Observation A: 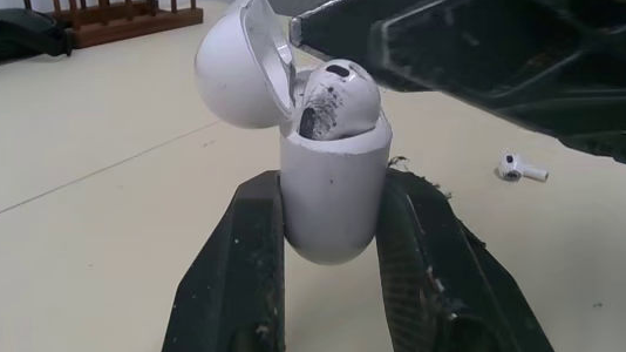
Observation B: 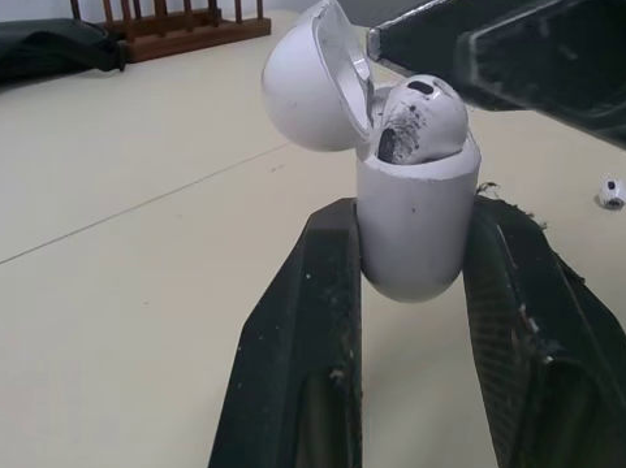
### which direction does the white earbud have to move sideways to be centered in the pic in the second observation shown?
left

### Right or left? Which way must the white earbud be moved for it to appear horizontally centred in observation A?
left

